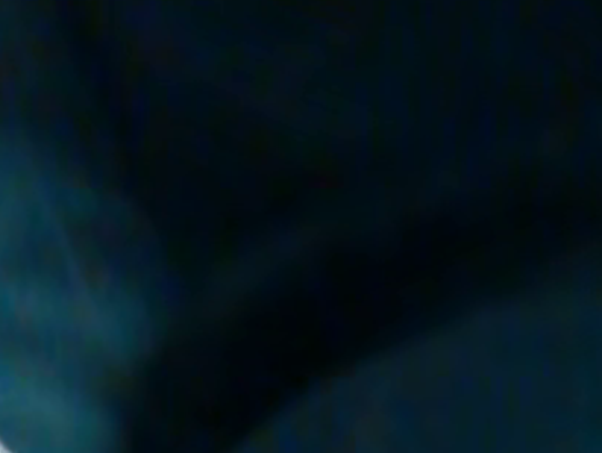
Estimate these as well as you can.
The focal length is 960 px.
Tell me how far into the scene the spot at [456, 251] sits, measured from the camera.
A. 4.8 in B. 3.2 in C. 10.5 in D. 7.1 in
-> D
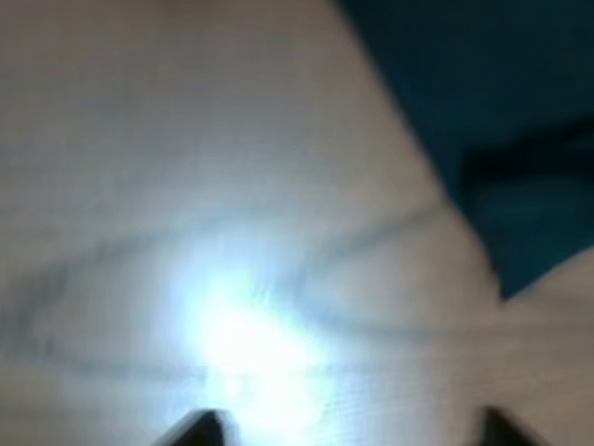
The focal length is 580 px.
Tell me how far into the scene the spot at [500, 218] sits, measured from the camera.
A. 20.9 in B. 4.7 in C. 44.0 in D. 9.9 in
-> D
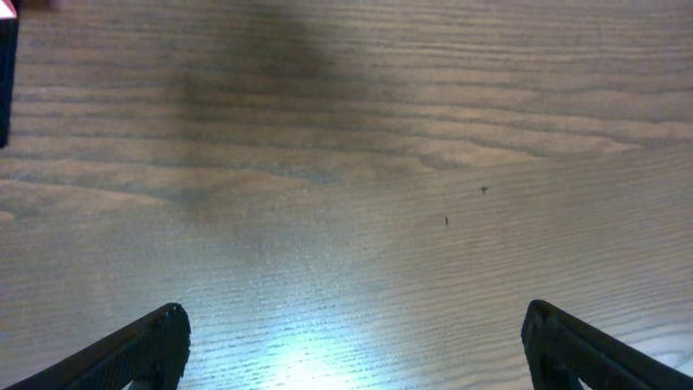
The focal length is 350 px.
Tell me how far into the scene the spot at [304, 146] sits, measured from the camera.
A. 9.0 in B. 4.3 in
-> A
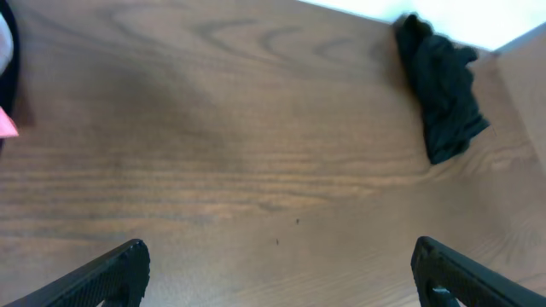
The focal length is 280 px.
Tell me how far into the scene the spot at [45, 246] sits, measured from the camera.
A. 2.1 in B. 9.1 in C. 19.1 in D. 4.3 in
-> B
